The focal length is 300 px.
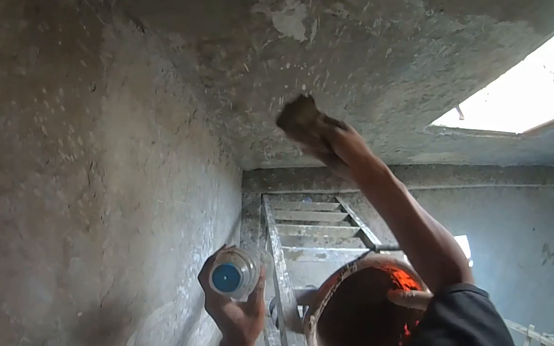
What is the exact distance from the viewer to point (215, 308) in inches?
13.58

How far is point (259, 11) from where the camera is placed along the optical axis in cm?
51.4

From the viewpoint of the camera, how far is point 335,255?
3.390ft

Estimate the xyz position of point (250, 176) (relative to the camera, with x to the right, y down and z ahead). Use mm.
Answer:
(-204, 29, 2237)

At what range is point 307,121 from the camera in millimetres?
467

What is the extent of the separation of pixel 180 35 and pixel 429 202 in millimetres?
2307

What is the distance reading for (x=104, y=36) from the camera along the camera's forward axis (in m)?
0.362

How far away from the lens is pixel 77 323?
0.294 m

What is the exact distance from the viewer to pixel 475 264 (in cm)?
212.0

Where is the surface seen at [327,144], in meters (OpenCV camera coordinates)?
(0.079, -0.045, 0.454)

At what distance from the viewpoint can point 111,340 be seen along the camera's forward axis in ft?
1.236

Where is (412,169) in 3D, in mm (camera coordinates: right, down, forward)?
(1094, -42, 2205)

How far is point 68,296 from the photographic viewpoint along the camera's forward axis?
0.934 feet
